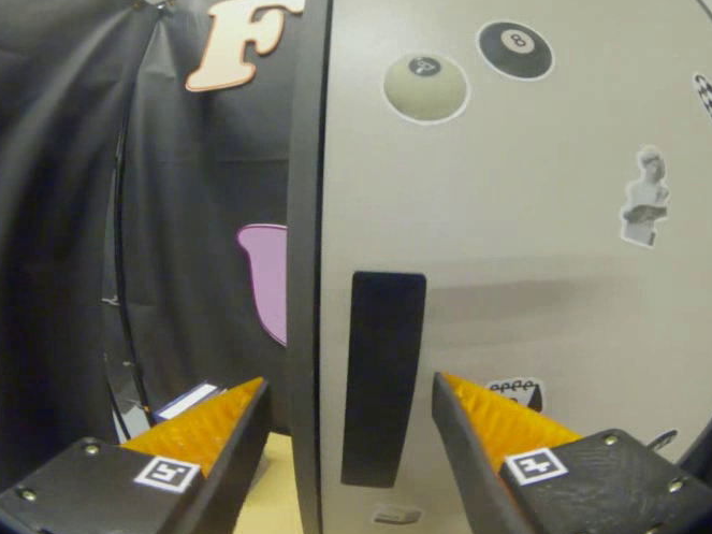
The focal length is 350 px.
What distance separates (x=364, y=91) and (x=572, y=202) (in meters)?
0.127

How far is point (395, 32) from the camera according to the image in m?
0.155

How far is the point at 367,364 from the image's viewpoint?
0.575ft

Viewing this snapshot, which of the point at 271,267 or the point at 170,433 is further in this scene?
the point at 271,267

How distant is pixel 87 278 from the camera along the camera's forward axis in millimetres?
675

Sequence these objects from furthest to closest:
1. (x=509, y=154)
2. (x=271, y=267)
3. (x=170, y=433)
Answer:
1. (x=271, y=267)
2. (x=509, y=154)
3. (x=170, y=433)

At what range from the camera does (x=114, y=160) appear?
684mm

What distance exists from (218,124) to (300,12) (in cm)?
35.1

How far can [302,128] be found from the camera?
16.6cm

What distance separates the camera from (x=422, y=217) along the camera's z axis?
0.543ft

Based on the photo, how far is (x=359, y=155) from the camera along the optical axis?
166mm

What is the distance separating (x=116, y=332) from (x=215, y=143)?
604mm

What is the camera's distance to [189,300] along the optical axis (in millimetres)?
740

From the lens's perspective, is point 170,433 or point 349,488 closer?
point 170,433

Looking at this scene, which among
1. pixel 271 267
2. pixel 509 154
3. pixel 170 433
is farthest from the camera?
pixel 271 267

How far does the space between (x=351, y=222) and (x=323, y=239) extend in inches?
0.65

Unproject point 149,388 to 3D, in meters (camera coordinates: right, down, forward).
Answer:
(-0.553, 0.388, 0.784)

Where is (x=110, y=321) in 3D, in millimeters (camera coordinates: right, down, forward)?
(-636, 176, 745)

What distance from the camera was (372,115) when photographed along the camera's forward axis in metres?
0.163

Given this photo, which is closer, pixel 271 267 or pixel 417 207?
pixel 417 207

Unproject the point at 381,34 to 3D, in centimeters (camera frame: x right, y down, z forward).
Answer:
(1.5, -14.8, 15.6)

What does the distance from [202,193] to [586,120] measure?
2.398 feet

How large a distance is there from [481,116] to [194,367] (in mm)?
852
